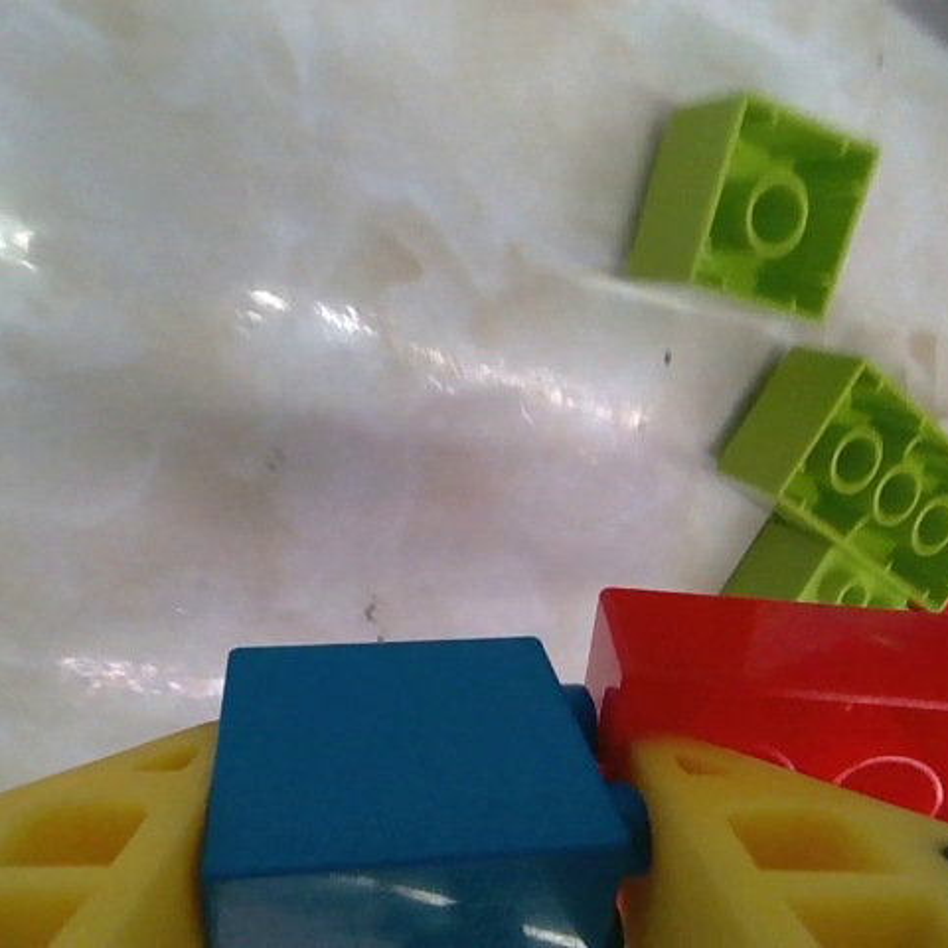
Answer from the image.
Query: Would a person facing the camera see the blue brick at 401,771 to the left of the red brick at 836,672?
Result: no
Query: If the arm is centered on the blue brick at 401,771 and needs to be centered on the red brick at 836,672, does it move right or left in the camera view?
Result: right
